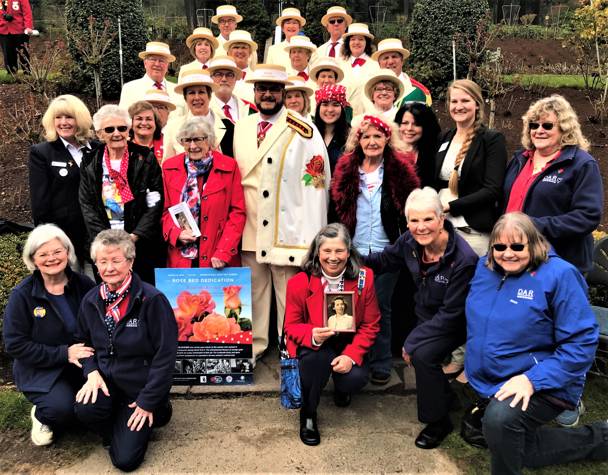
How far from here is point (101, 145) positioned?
177 inches

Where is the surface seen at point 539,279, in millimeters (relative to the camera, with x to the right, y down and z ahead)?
(1409, 250, 3197)

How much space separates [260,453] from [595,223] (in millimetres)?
2819

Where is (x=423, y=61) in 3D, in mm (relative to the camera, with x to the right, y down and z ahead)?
(2488, -3671, 11148)

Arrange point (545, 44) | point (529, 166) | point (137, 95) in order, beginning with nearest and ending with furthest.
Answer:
point (529, 166) → point (137, 95) → point (545, 44)

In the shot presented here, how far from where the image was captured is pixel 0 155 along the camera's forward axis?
8.58m

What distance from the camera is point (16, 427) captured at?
3.98m

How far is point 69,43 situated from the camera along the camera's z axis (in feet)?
35.3

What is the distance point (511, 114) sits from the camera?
34.6 ft

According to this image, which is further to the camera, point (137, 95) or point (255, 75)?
point (137, 95)

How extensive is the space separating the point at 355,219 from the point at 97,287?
203 centimetres

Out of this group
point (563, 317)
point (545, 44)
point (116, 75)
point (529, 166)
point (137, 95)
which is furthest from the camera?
point (545, 44)

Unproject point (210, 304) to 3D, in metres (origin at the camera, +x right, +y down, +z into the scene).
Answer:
(-0.78, 0.56, 4.45)

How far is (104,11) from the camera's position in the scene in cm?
1022

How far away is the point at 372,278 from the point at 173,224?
1.66m

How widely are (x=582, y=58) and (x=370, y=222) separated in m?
10.5

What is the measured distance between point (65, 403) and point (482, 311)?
2883mm

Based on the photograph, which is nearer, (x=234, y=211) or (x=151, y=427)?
(x=151, y=427)

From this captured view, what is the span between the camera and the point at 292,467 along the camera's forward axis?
352cm

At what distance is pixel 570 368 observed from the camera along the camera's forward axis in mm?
3072

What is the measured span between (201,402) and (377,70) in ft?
14.8

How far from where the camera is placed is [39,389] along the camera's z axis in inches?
146
